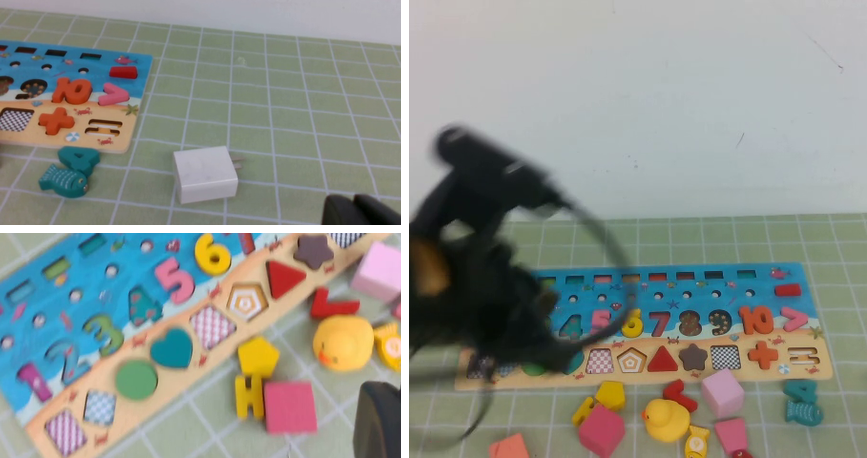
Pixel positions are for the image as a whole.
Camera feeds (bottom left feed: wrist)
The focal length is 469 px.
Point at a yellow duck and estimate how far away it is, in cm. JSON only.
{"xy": [343, 343], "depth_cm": 36.0}
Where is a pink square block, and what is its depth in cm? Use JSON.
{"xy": [290, 406], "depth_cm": 35.6}
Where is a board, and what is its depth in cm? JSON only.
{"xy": [197, 252], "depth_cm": 42.3}
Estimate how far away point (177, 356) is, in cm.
39.6
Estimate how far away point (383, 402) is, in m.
0.10
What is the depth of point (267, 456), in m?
0.37
